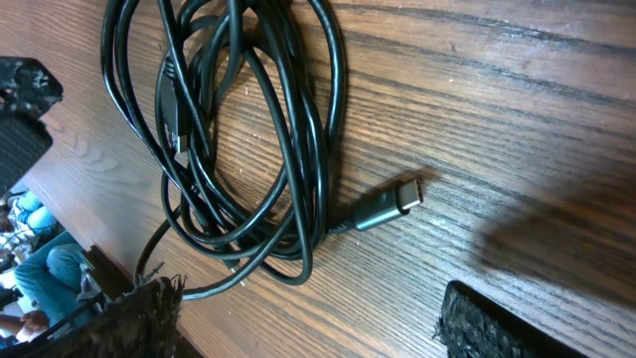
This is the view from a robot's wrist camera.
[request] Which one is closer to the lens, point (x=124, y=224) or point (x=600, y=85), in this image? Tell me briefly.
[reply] Pretty sure it's point (x=600, y=85).
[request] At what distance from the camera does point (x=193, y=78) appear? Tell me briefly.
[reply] Close to 14.3 cm.
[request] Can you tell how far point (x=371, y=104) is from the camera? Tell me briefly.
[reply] I'd estimate 10.5 cm.
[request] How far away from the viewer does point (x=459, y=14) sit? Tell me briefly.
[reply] I'd say 8.0 cm.
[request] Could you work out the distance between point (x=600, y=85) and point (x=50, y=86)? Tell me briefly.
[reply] It comes to 17.6 cm.
